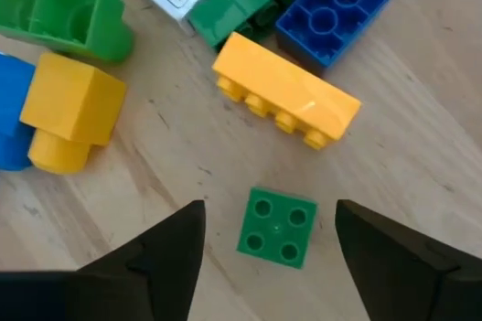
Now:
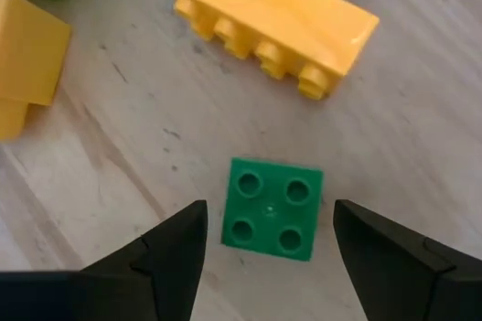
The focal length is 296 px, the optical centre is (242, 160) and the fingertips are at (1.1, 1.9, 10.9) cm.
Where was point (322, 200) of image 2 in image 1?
[315, 223]
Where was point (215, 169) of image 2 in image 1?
[237, 199]
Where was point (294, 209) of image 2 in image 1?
[294, 230]
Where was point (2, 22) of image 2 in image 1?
[87, 89]
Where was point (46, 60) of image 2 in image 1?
[108, 112]
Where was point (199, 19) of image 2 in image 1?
[235, 94]
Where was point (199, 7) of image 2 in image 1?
[235, 86]
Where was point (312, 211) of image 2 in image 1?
[306, 232]
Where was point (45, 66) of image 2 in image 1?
[107, 116]
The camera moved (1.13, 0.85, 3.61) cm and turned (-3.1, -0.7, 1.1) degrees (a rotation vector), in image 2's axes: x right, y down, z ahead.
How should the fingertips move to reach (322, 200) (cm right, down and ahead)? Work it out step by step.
Same point in image 1: (315, 223)
Lens distortion: small
Corrected for the turn = (315, 223) rotated by (3.1, 0.7, -1.1) degrees = (319, 205)
Parallax in y = 205 - 200 = 5 px, too small to triangulate
Estimated depth ≈ 11.5 cm
Right of the camera = (x - centre x) * depth / focal length = (322 - 242) * 11.5 / 296 = 3.1 cm
Down from the camera = (y - centre y) * depth / focal length = (200 - 160) * 11.5 / 296 = 1.6 cm
From the fingertips = (right, down, depth) - fingertips = (3.1, 1.6, 11.5) - (1.1, 1.9, 10.9) = (2.0, -0.3, 0.6) cm
Would the fingertips close on that exact spot? maybe
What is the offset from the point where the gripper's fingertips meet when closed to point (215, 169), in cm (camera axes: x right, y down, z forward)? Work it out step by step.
Same point in image 1: (237, 199)
Lens distortion: small
Corrected for the turn = (237, 199) rotated by (3.1, 0.7, -1.1) degrees = (241, 183)
Parallax in x = 241 - 215 = 26 px
Pixels from centre = 241 - 242 = -1 px
Depth = (focal length * move right - pixels from centre * move ahead) / parallax = (296 * 1.13 - (-1) * 3.61) / 26 = (334.48 - (-3.61)) / 26 = 338.09 / 26 = 13.0 cm
Right of the camera = (x - centre x) * depth / focal length = (215 - 242) * 13.0 / 296 = -1.2 cm
Down from the camera = (y - centre y) * depth / focal length = (169 - 160) * 13.0 / 296 = 0.4 cm
From the fingertips = (right, down, depth) - fingertips = (-1.2, 0.4, 13.0) - (1.1, 1.9, 10.9) = (-2.3, -1.5, 2.1) cm
Would the fingertips close on that exact spot? no
